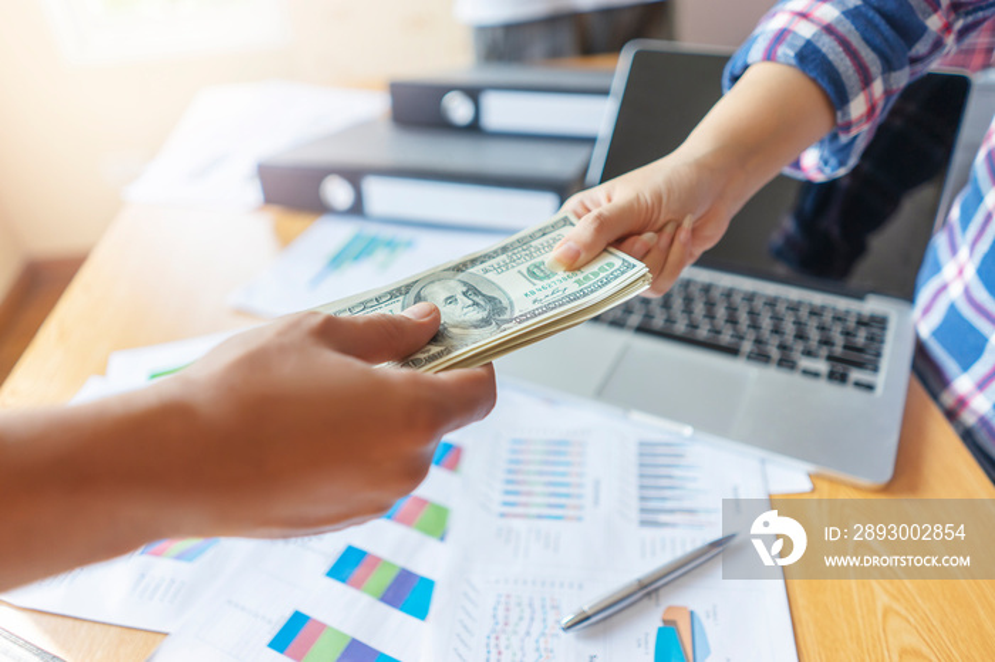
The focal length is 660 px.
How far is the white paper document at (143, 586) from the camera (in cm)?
48.2
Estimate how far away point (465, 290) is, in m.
0.493
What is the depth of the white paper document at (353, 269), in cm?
84.9
